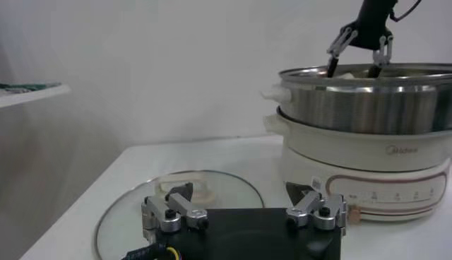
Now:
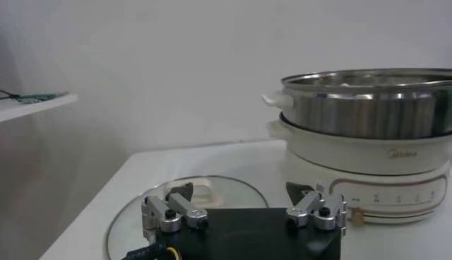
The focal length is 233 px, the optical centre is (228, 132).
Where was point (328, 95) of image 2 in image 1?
[327, 87]
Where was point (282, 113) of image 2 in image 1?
[279, 107]
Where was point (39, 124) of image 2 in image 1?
[31, 116]
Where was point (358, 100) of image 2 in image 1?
[358, 93]
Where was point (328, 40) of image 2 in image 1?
[328, 34]
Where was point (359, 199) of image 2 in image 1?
[356, 196]
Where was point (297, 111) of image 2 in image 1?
[295, 105]
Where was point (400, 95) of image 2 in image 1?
[401, 89]
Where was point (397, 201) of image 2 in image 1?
[396, 199]
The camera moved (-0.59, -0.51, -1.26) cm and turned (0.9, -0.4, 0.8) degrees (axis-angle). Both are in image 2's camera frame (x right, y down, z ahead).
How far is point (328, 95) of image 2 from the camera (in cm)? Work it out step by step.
Match in image 1: (327, 87)
Lens distortion: small
Corrected for the turn = (327, 87) rotated by (-0.9, 0.4, -0.8) degrees = (328, 89)
Shift in y = 89 − 95 = -6 px, too small to triangulate
Depth ≈ 32.8 cm
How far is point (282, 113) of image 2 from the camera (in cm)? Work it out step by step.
Match in image 1: (279, 107)
Lens distortion: small
Corrected for the turn = (279, 107) rotated by (-0.9, 0.4, -0.8) degrees = (280, 110)
Shift in y = 110 − 113 = -3 px, too small to triangulate
Depth ≈ 45.7 cm
